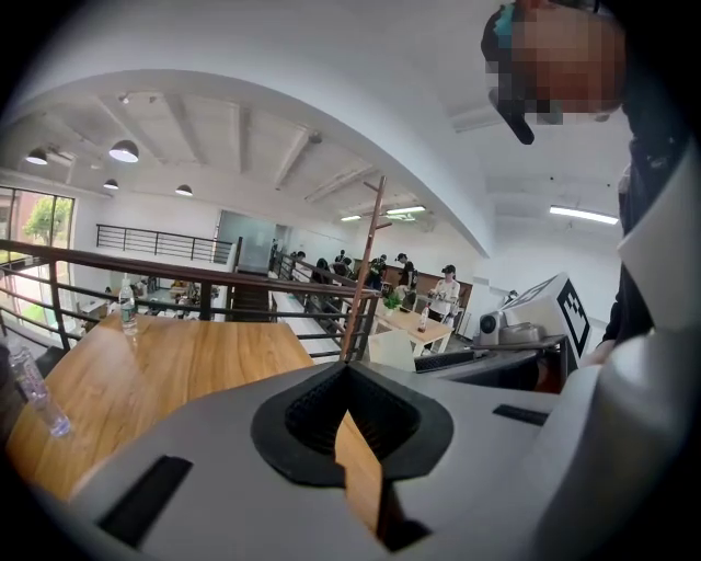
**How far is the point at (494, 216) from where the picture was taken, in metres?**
2.935 m

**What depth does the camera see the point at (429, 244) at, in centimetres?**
435.2 cm

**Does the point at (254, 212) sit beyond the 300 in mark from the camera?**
nope

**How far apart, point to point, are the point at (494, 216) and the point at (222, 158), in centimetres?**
733.6 cm

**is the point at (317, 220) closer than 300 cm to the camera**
nope

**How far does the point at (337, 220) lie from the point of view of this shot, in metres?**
6.226 m

